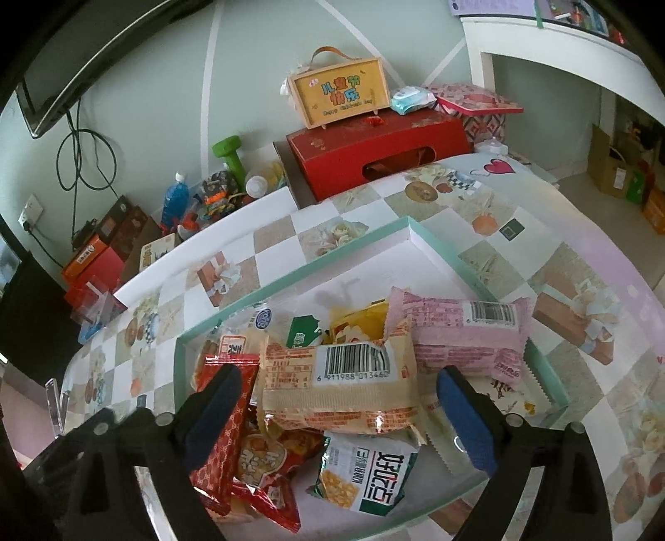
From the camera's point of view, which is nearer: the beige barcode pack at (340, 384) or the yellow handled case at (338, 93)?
The beige barcode pack.
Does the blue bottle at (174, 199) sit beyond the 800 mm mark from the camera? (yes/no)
No.
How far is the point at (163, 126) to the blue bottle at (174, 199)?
204 mm.
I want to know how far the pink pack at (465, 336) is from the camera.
133 mm.
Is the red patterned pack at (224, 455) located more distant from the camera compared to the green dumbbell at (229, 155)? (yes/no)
No.
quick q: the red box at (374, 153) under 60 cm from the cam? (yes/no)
Yes.
